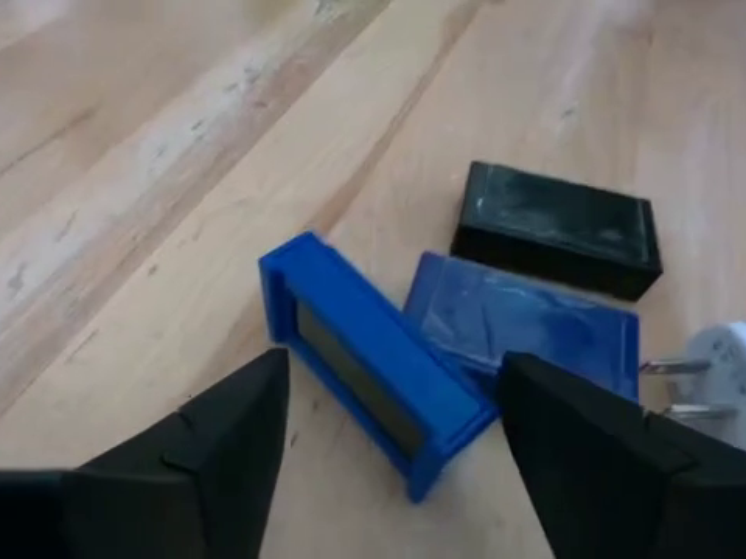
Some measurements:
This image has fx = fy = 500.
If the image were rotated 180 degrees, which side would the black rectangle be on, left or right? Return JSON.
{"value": "left"}

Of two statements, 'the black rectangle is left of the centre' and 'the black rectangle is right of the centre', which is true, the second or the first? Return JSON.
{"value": "the second"}

